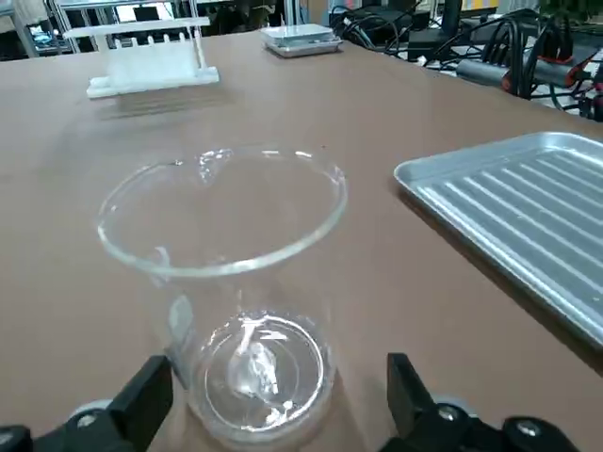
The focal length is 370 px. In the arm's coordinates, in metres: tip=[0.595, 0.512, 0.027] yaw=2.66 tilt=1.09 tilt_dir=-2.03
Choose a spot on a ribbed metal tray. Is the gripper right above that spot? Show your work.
Ribbed metal tray: at (529, 217)
Going straight down, the gripper lands at: (286, 381)
Error right in the picture ≈ 0.170 m
Error up in the picture ≈ 0.121 m
Picture right, in the arm's axes = (cos(yaw), sin(yaw)) = (cos(2.66), sin(2.66)) = (-0.886, 0.463)
Picture up, in the arm's axes = (-sin(yaw), cos(yaw)) = (-0.463, -0.886)
Move = error right * picture right + error up * picture up = 0.170 * (-0.886, 0.463) + 0.121 * (-0.463, -0.886) = (-0.207, -0.028) m
Goal = tip + move = (0.595, 0.512) + (-0.207, -0.028) = (0.388, 0.484) m
Distance to move = sqrt((-0.207)^2 + (-0.028)^2) = 0.209 m
Lined up (within 0.02 m)? 0.209 >= 0.02, so no
